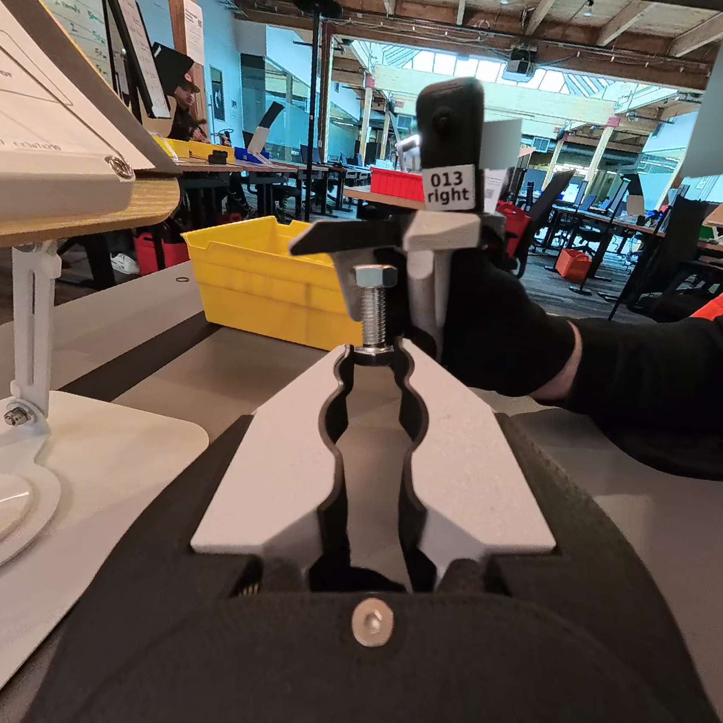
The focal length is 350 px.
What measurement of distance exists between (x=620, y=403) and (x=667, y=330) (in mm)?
79

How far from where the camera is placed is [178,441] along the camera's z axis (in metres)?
0.260

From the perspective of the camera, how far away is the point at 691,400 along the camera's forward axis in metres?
0.291

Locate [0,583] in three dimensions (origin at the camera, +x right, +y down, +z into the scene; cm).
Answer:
(-17.1, 10.6, 16.7)

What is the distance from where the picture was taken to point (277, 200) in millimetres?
4443

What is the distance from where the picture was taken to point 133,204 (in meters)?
0.204

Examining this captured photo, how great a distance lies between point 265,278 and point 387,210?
1.466 m

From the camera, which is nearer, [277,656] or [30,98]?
[277,656]

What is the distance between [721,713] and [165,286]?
0.664 meters

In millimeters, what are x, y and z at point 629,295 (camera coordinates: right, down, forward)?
(2690, -658, 3410)

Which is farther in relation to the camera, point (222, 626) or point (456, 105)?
point (456, 105)

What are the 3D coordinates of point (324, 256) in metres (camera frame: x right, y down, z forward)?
(-0.057, -0.164, 0.558)

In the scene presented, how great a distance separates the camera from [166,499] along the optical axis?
7.1 centimetres

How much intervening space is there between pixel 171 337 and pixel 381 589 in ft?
1.136

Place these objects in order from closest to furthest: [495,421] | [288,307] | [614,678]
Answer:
[614,678]
[495,421]
[288,307]

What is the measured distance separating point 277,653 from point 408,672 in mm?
17

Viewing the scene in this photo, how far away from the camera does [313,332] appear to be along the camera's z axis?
0.412 metres

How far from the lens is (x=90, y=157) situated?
0.168 metres

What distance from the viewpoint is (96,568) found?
17.7 centimetres

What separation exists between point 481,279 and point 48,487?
0.301 m

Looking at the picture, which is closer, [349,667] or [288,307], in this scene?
[349,667]

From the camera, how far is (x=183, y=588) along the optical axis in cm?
5.6

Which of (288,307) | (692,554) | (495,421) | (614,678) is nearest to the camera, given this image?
(614,678)
